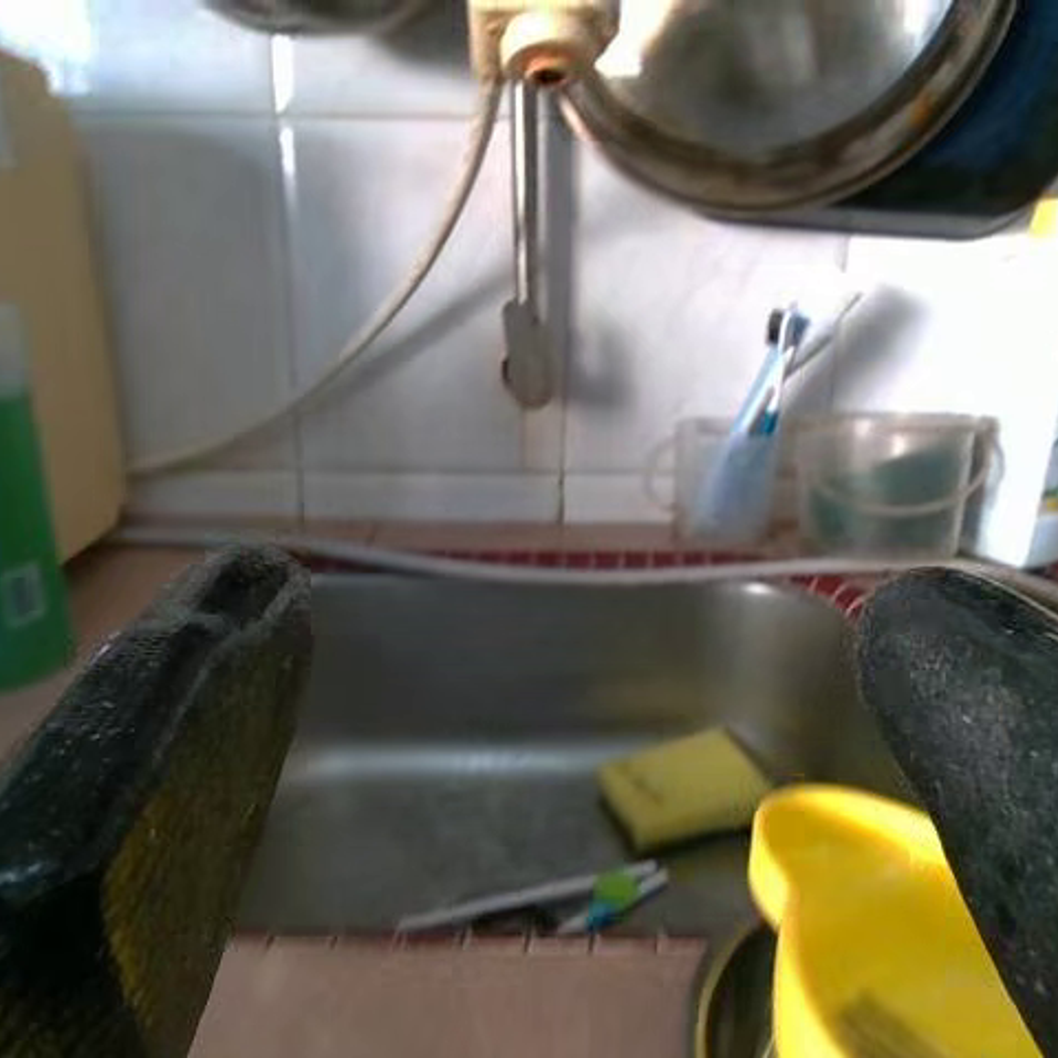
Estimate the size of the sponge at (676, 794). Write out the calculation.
True size ≈ 9.8 cm
Edge pixels: (616, 815), (756, 768)
Size in the image = √((756 − 616)² + (815 − 768)²) = 148 px
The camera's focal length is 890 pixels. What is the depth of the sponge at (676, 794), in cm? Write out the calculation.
Depth = focal length × true size ÷ size in the image = 890 × 9.8 ÷ 148 = 58.9 cm
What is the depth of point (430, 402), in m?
0.631
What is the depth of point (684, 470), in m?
0.604
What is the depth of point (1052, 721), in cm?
7.2
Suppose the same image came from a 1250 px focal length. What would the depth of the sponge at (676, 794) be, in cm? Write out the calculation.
Depth = focal length × true size ÷ size in the image = 1250 × 9.8 ÷ 148 = 82.8 cm
